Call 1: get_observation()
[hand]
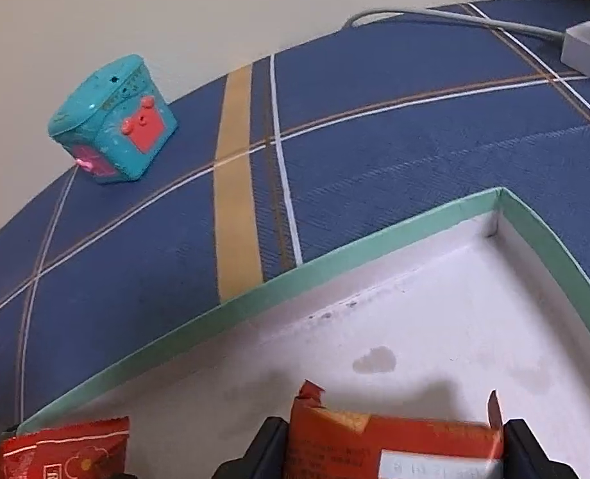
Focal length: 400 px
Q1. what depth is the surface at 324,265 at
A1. 158 mm

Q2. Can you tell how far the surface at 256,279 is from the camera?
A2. 200 mm

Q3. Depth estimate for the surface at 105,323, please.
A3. 227 mm

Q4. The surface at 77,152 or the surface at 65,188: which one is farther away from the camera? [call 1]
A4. the surface at 65,188

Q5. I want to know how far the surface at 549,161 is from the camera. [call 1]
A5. 180 mm

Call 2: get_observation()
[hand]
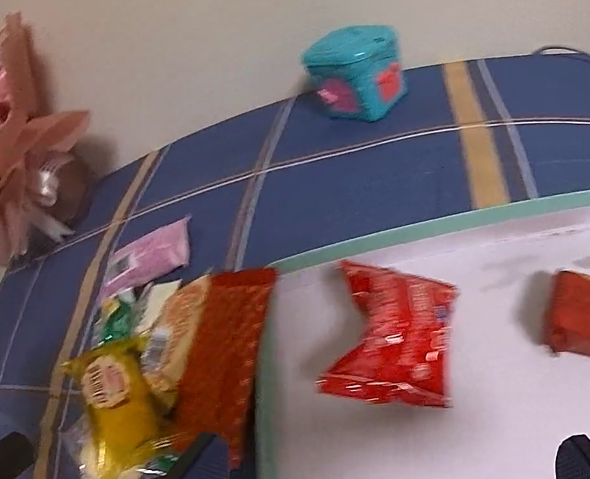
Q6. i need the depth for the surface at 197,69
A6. 492 mm

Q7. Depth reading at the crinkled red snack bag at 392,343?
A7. 184 mm

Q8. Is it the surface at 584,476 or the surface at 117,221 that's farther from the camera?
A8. the surface at 117,221

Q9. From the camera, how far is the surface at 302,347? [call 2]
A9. 250 mm

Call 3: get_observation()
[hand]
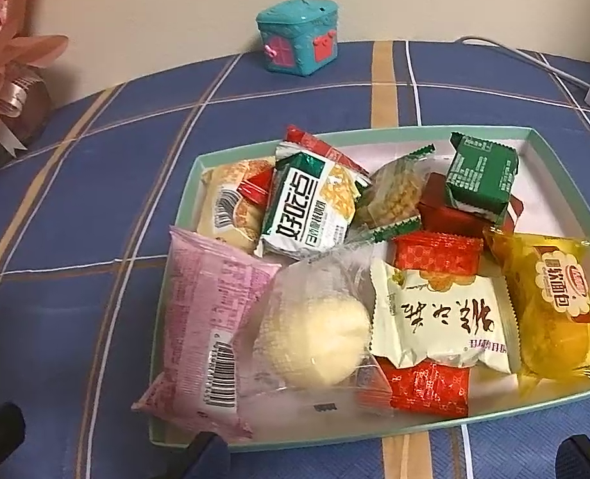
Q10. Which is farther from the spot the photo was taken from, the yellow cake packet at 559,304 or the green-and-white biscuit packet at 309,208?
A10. the green-and-white biscuit packet

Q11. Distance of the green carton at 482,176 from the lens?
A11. 222 mm

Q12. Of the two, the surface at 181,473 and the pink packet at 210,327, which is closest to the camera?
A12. the surface at 181,473

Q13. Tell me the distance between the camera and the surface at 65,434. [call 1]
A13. 132 mm

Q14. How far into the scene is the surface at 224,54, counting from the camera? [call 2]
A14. 472 mm

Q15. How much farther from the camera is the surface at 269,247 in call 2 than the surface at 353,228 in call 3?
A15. 76 mm

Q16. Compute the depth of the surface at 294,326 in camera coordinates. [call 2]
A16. 263 mm

